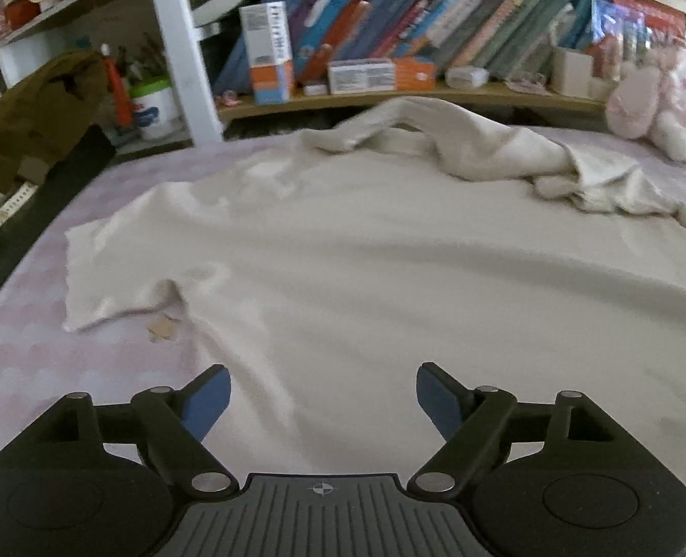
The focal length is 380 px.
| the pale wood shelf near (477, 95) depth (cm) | 46 |
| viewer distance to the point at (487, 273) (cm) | 26 |
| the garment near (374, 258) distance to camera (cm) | 28 |
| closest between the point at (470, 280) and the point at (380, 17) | point at (470, 280) |
